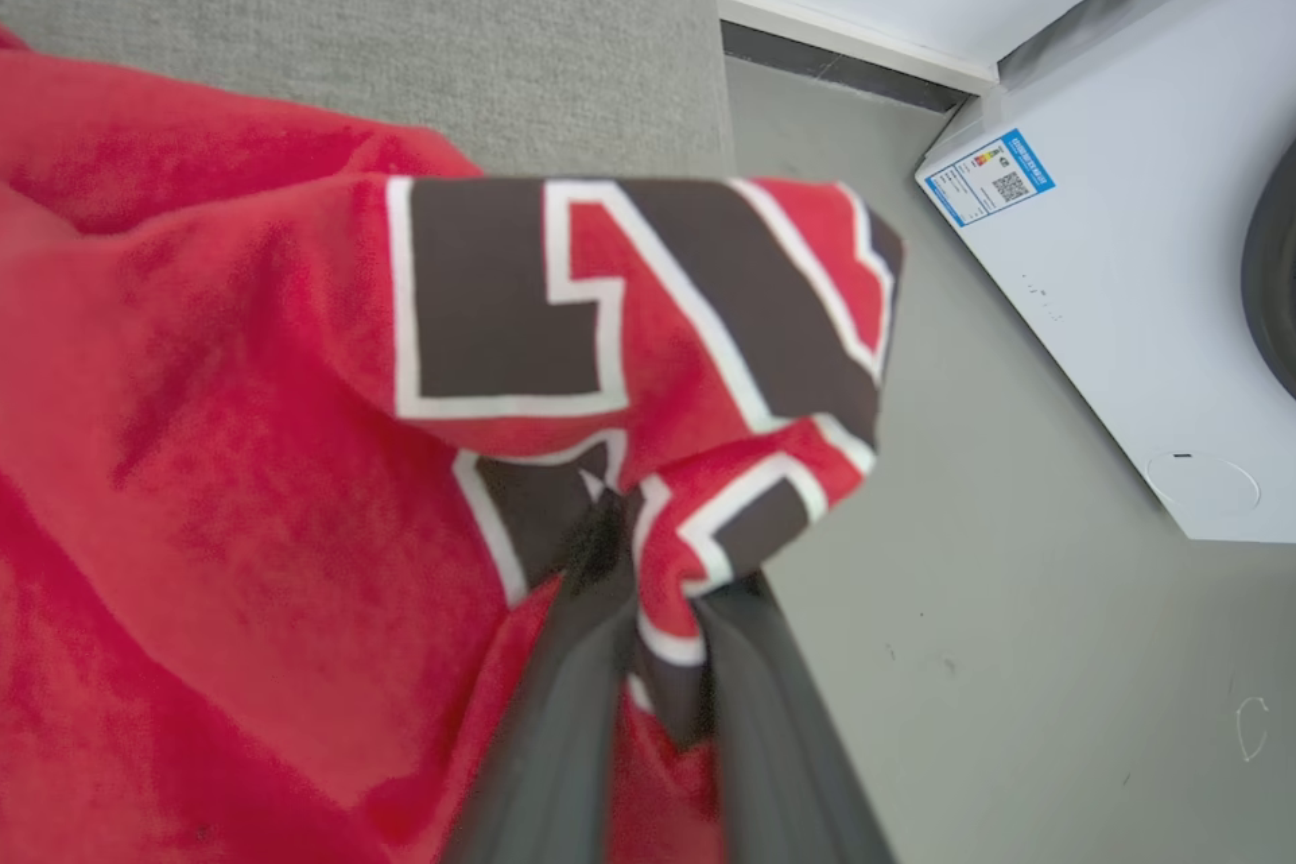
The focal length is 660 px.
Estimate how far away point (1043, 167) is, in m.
0.638
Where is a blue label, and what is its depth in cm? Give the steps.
Location: (989, 175)
Opposite edges: (935, 200), (1036, 155)
Apparent size = √((1036 - 935)² + (200 - 155)²) = 111 px
Actual size ≈ 11.1 cm
Depth = focal length · actual size / apparent size = 660 · 11.1 / 111 = 66.0 cm
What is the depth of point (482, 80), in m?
0.161
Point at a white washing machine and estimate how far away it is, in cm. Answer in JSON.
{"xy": [1128, 318], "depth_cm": 71.9}
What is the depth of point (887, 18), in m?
0.612
